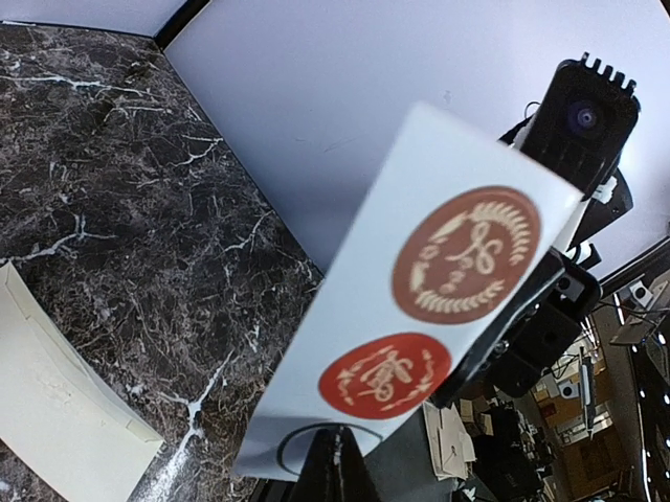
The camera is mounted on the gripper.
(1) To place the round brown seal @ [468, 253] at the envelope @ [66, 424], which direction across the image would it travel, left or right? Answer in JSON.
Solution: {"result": "left"}
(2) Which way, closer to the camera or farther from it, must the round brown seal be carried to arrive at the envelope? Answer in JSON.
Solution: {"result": "farther"}
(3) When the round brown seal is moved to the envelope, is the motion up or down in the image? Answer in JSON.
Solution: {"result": "down"}
